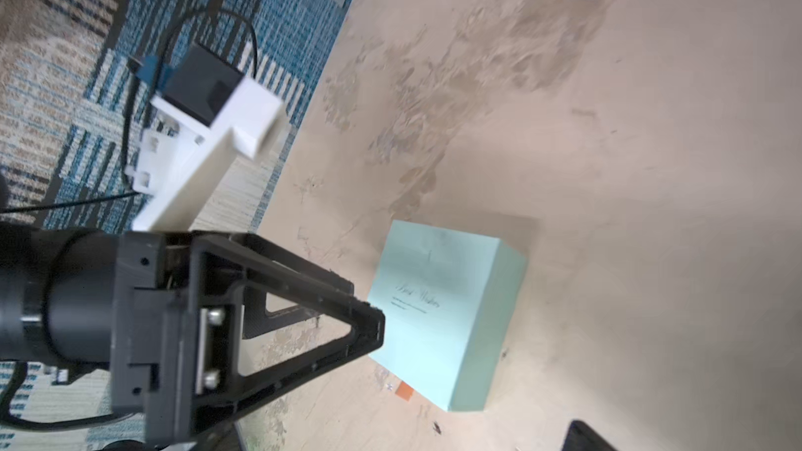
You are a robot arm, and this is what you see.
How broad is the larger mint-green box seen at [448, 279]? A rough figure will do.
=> The estimated width of the larger mint-green box seen at [448, 279] is 10 cm.
